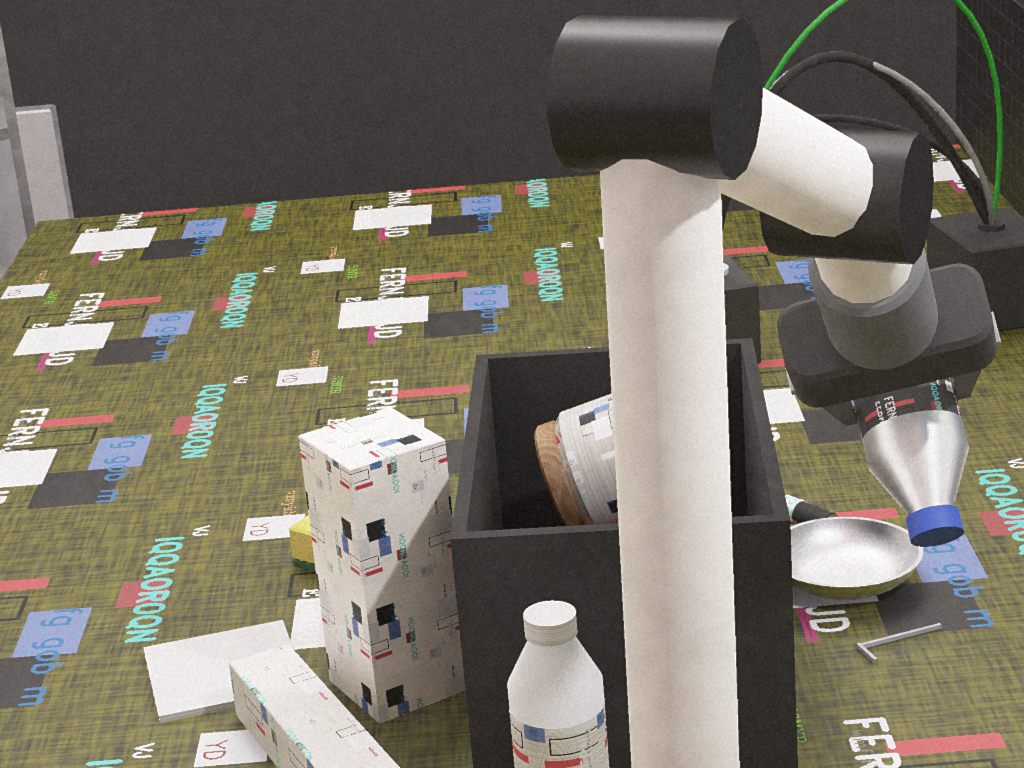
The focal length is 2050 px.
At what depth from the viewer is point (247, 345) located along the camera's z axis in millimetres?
2035

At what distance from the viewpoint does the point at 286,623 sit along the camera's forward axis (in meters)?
1.487

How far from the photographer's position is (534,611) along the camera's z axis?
116.7 centimetres

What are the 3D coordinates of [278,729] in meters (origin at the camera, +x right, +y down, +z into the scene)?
(-0.146, 0.217, 1.283)

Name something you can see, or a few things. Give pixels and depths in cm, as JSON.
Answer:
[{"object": "bottle", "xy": [556, 695], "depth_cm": 115.5}, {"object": "box", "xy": [384, 561], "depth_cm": 131.2}]

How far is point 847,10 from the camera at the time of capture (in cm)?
394.7

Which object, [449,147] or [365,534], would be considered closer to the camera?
[365,534]

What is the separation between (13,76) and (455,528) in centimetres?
315.6

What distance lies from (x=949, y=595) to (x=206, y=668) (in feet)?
1.722

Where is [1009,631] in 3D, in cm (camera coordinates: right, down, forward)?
(33.9, 16.9, 139.5)

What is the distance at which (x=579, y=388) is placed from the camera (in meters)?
1.484

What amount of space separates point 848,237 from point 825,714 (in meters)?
0.490

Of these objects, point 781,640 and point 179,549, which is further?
point 179,549

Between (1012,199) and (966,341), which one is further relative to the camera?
(1012,199)

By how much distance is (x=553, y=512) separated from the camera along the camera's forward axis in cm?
152.2

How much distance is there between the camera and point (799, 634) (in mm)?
1413

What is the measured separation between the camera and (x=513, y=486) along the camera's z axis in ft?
4.971

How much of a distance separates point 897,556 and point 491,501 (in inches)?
11.92
